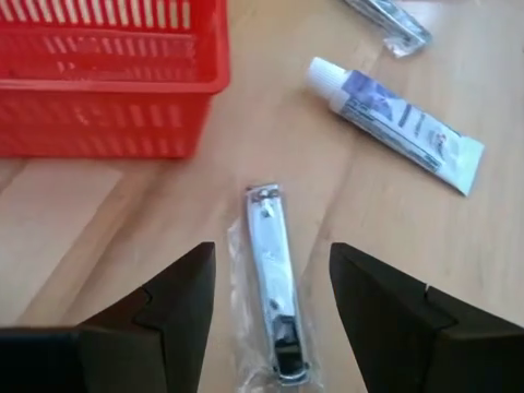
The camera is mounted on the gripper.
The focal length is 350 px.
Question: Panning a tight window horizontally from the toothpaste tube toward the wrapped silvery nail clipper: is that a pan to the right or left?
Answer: left

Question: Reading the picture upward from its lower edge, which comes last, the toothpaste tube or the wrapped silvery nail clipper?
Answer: the toothpaste tube

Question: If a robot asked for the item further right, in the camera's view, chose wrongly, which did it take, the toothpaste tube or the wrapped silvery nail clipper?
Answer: the wrapped silvery nail clipper

